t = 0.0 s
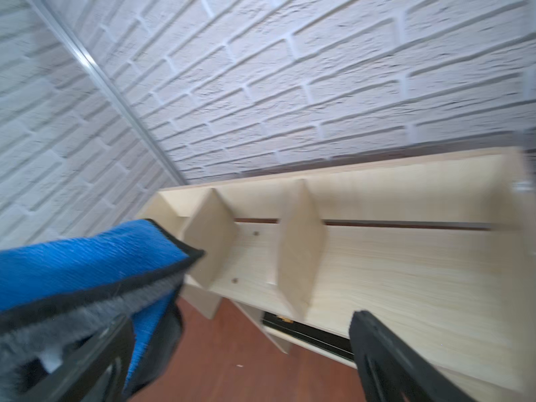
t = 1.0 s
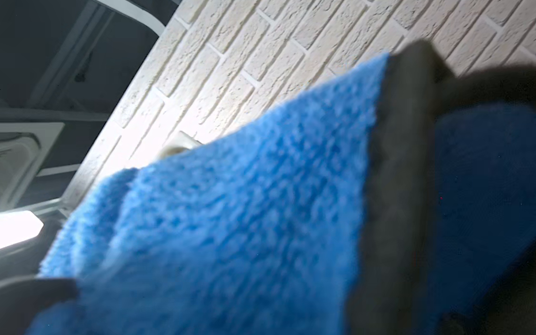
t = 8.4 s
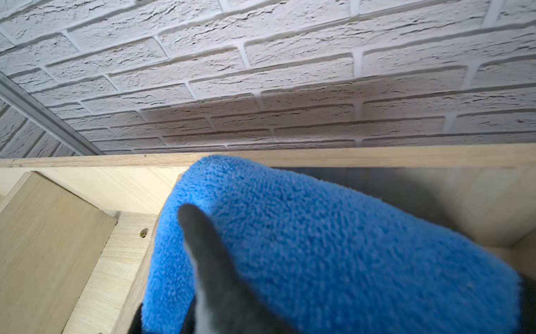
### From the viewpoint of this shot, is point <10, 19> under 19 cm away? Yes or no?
no

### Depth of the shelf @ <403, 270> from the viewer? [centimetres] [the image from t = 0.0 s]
Close to 30 cm.

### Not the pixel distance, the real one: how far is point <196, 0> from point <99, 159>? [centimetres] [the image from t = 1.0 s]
That's roughly 41 cm.

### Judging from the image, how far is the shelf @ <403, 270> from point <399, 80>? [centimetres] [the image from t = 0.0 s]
approx 32 cm

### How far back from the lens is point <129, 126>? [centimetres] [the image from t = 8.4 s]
About 61 cm from the camera.

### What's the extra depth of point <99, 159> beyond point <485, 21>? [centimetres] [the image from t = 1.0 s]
It's 27 cm farther away.

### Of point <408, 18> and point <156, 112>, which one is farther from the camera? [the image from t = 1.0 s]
It's point <156, 112>.

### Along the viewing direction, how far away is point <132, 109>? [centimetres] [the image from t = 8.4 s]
It's roughly 55 cm from the lens.

